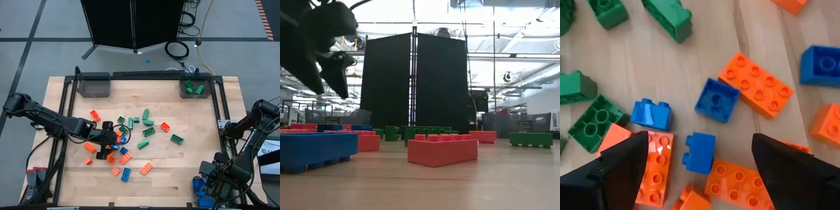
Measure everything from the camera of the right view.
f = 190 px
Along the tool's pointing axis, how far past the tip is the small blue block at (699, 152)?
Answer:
Moving straight along its axis, the tool tip reaches the level of the small blue block at (699, 152) after 4.3 centimeters.
